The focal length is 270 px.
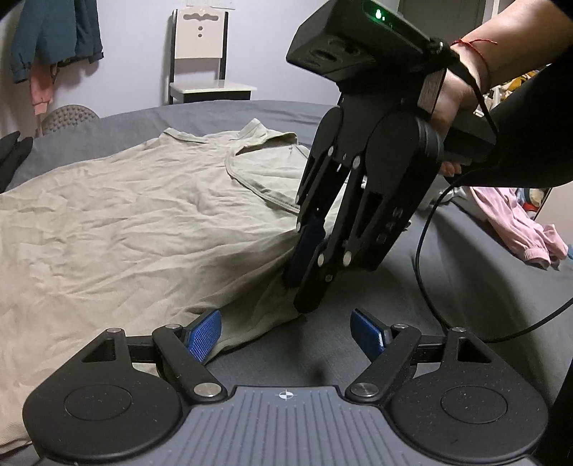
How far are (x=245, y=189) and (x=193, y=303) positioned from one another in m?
0.173

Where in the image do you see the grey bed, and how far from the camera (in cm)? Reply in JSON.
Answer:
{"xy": [448, 286], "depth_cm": 26.3}

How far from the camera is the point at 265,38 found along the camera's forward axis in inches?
58.82

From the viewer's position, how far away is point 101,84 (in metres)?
1.093

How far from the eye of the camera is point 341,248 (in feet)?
0.484

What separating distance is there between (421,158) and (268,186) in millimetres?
253

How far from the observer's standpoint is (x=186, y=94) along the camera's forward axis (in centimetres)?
110.5

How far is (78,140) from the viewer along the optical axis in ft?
1.240

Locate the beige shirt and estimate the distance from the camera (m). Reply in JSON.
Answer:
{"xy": [143, 215], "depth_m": 0.250}

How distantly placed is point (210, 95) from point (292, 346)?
1.396 m

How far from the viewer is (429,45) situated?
0.088 m

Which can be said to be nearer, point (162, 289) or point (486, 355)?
point (486, 355)

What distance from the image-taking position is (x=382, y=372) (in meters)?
0.070

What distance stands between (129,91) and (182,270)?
5.652ft

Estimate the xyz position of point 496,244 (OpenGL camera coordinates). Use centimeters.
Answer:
(37.5, 0.9, -37.4)

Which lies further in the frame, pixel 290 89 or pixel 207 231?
pixel 290 89

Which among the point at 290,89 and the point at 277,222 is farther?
the point at 290,89

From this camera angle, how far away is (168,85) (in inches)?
50.41

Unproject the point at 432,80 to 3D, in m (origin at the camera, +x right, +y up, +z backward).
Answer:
(0.070, 0.083, -0.097)
